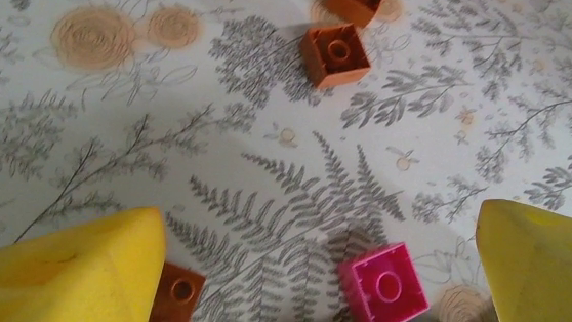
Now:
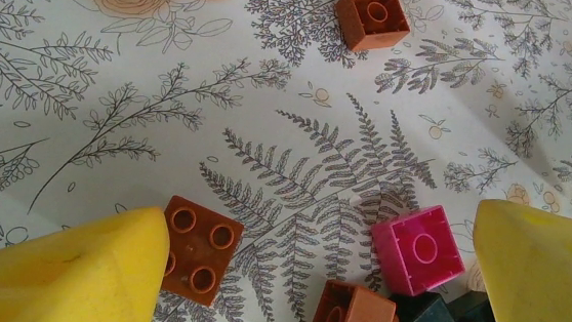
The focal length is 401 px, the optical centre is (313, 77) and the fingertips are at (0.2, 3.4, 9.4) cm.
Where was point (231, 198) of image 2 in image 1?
[197, 246]
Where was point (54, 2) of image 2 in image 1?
[19, 63]
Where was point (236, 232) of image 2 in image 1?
[197, 284]
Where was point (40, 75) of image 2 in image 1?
[5, 137]
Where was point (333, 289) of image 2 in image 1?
out of view
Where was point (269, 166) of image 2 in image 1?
[234, 211]
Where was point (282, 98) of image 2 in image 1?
[247, 142]
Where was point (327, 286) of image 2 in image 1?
out of view
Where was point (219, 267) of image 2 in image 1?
[183, 319]
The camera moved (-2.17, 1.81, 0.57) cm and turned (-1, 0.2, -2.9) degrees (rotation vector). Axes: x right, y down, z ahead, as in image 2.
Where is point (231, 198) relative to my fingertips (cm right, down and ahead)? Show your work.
Match in image 1: (197, 246)
Lens distortion: small
With the camera's turn undone = (197, 246) rotated by (1, -0.2, 2.9) degrees = (188, 232)
Disparity in x = 188 - 231 = -43 px
Pixels from centre = 188 - 313 = -125 px
Depth = (focal length * move right - pixels from centre * move ahead) / disparity = (401 * (-2.17) - (-125) * 0.57) / (-43) = (-870.17 - (-71.25)) / (-43) = -798.92 / (-43) = 18.6 cm
Right of the camera = (x - centre x) * depth / focal length = (231 - 313) * 18.6 / 401 = -3.8 cm
Down from the camera = (y - centre y) * depth / focal length = (198 - 77) * 18.6 / 401 = 5.6 cm
From the fingertips = (right, down, depth) - fingertips = (-3.8, 5.6, 18.6) - (0.2, 3.4, 9.4) = (-4.0, 2.2, 9.2) cm
Is that point where the fingertips would close? no
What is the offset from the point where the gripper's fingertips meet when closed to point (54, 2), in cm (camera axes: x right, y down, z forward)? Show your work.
Match in image 1: (19, 63)
Lens distortion: small
With the camera's turn undone = (19, 63) rotated by (1, -0.2, 2.9) degrees = (18, 41)
Disparity in y = 41 - 2 = 39 px
Pixels from centre = 41 - 77 = -36 px
Depth = (focal length * move down - pixels from centre * move ahead) / disparity = (401 * 1.81 - (-36) * 0.57) / 39 = (725.81 - (-20.52)) / 39 = 746.33 / 39 = 19.1 cm
Right of the camera: about -12.5 cm
Down from the camera: about -3.6 cm
From the fingertips = (right, down, depth) - fingertips = (-12.5, -3.6, 19.1) - (0.2, 3.4, 9.4) = (-12.7, -7.0, 9.7) cm
Is that point where the fingertips would close? no
